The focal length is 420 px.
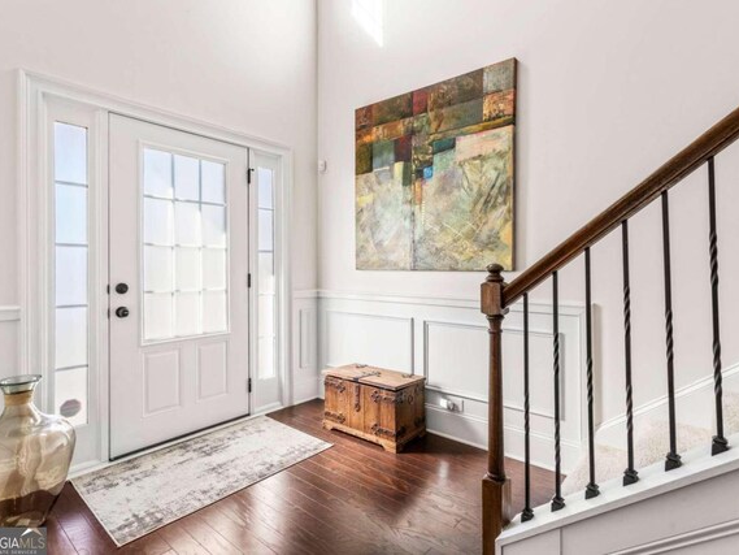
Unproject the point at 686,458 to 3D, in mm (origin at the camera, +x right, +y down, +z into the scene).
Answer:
(897, 511, 1170)

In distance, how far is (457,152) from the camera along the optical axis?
2786 millimetres

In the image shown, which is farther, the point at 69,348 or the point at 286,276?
the point at 286,276

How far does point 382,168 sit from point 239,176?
1.09 metres

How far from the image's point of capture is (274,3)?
135 inches

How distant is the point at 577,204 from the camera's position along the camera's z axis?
2367 millimetres

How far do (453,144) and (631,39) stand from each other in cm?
109

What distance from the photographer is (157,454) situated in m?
2.69

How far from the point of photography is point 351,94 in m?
3.48

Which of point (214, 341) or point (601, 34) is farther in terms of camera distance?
point (214, 341)

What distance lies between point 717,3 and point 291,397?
3658 mm

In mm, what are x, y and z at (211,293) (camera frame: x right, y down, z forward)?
(-1156, 114, 3107)

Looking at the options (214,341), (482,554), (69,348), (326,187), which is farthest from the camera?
(326,187)

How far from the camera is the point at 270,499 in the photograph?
2.16 metres

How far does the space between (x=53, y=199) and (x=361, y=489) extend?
232 cm

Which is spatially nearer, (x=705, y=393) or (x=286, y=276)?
(x=705, y=393)

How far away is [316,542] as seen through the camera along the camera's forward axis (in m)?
1.83

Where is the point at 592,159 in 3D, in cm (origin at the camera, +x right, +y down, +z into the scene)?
(125, -66, 231)

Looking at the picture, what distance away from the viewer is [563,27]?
2402mm

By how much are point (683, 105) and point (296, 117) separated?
2.72m

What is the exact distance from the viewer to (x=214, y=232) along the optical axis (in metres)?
3.11

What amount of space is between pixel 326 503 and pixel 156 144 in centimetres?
242

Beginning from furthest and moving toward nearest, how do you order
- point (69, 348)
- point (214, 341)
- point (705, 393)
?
point (214, 341), point (69, 348), point (705, 393)
